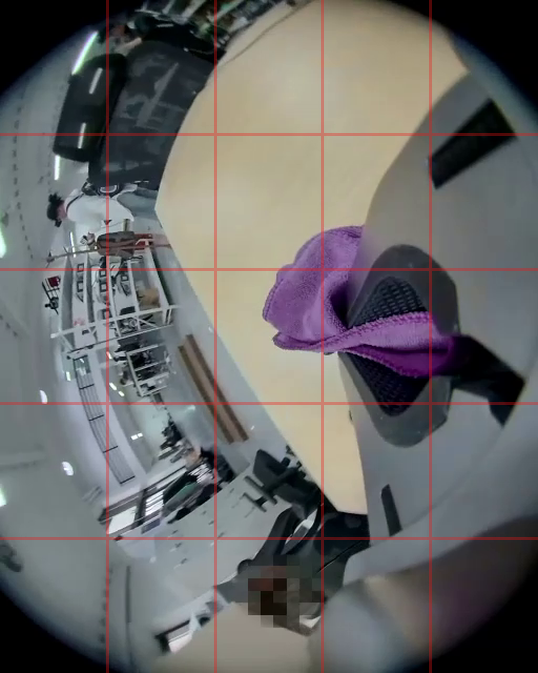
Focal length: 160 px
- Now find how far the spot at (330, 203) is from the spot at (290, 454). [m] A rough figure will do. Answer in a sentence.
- The segment joining the spot at (290, 454) and the spot at (330, 203) has a length of 1.7 meters.
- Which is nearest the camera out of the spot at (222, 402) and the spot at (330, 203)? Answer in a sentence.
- Comparing the spot at (222, 402) with the spot at (330, 203), the nearer to the camera is the spot at (330, 203).
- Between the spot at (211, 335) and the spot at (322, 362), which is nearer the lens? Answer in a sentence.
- Between the spot at (322, 362) and the spot at (211, 335), the one that comes first in depth is the spot at (322, 362).
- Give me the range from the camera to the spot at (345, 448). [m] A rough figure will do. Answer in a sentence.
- Looking through the camera, the spot at (345, 448) is about 0.2 meters away.
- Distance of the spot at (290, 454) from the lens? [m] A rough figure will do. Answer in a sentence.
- The spot at (290, 454) has a depth from the camera of 1.3 meters.
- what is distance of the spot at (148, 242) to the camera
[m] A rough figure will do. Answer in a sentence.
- The estimated depth of the spot at (148, 242) from the camera is 2.7 meters.
